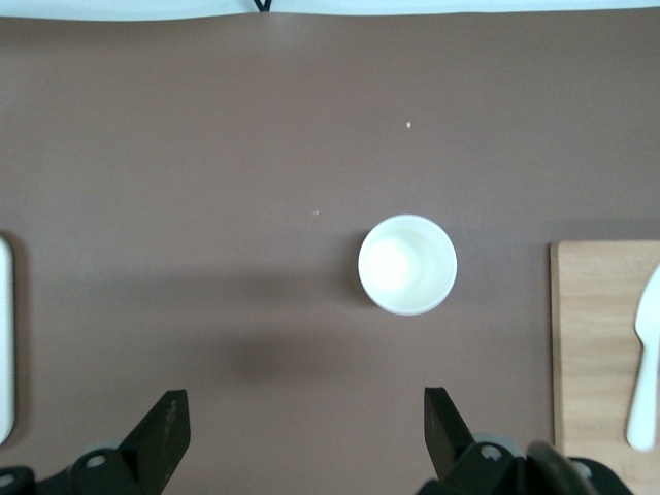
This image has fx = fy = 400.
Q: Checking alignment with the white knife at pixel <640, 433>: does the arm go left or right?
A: Looks like right.
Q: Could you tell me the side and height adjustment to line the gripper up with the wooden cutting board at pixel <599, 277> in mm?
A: 263 millimetres to the right and 9 millimetres up, roughly.
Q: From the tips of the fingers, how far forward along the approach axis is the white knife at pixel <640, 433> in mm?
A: About 181 millimetres, forward only.
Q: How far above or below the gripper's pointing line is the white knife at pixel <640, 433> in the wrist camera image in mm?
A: Jog 131 millimetres down.
